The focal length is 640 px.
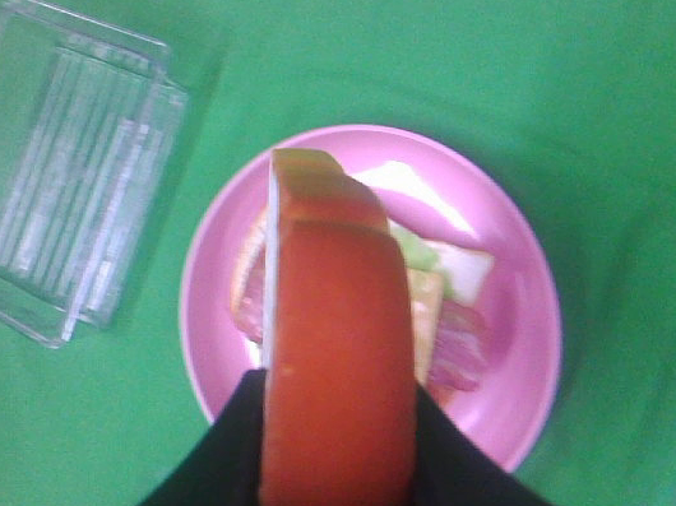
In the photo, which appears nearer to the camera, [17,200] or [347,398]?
[347,398]

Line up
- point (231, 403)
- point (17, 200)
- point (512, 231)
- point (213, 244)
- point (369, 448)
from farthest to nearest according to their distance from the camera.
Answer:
1. point (17, 200)
2. point (213, 244)
3. point (512, 231)
4. point (231, 403)
5. point (369, 448)

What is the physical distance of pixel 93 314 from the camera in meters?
0.42

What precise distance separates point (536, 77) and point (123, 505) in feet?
1.18

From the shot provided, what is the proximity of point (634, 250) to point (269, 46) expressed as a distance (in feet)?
0.80

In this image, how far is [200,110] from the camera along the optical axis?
41.2 cm

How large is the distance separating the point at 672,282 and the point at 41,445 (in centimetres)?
39.8

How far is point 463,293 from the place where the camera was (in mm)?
333

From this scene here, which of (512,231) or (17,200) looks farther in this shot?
(17,200)

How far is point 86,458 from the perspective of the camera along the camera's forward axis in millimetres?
419

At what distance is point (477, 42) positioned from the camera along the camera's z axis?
36.5cm

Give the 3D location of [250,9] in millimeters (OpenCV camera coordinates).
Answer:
(-56, -156, 406)

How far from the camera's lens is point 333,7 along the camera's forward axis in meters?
0.39

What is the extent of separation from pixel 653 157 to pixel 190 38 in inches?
11.28

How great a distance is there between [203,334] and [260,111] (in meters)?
0.14

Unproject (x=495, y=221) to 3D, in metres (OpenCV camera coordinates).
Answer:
(0.082, -0.017, 0.337)

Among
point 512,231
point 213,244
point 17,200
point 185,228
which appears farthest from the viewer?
point 17,200

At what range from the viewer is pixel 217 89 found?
41.0 cm

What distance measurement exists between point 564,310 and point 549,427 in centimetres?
6.1

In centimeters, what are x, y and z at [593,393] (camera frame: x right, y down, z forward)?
(13.0, 7.1, 33.4)

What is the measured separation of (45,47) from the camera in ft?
1.47

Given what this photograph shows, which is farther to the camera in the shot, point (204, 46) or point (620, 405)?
point (204, 46)

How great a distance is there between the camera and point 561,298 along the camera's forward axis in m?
0.34
